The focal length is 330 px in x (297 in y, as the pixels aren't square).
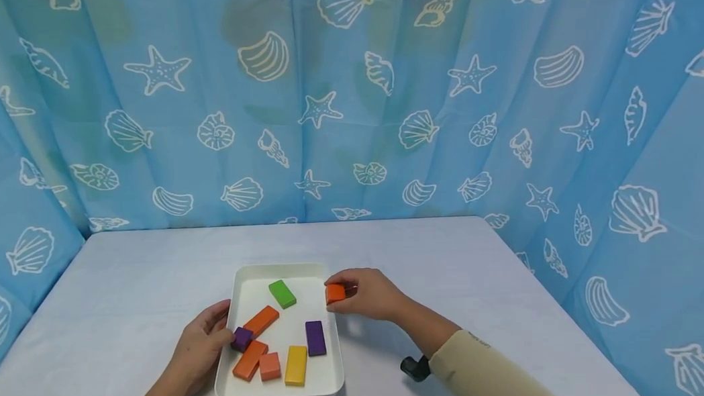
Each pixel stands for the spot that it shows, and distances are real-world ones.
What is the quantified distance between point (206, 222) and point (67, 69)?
43.0 cm

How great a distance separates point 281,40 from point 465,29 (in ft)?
1.168

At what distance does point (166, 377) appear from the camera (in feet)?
1.478

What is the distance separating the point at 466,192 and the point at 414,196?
0.478 feet

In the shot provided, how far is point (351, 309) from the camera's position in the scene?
0.550m

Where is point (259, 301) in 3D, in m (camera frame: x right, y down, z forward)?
(-0.176, 0.217, 0.630)

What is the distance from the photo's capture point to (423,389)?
508 mm

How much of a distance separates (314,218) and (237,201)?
20.1cm

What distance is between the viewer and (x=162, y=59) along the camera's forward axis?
54.4 cm

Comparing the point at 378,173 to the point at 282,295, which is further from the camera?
the point at 378,173

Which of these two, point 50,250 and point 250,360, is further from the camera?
point 50,250

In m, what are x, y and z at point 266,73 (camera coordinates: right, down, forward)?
(-0.159, -0.256, 0.601)

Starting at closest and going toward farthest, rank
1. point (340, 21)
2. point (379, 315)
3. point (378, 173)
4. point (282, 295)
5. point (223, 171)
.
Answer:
point (379, 315), point (340, 21), point (282, 295), point (223, 171), point (378, 173)

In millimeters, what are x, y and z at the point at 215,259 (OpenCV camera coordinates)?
(-293, 146, 703)

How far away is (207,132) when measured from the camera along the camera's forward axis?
0.653 metres

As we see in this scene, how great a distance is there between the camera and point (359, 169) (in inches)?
30.59

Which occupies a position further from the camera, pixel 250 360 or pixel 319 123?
pixel 319 123

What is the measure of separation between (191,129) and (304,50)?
0.922 ft

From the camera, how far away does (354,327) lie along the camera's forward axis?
61.9 cm

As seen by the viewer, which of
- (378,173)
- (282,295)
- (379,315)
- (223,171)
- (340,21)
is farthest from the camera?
(378,173)

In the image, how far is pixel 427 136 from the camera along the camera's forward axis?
2.525ft

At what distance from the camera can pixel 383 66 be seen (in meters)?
0.634

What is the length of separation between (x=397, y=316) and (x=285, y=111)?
1.504 feet
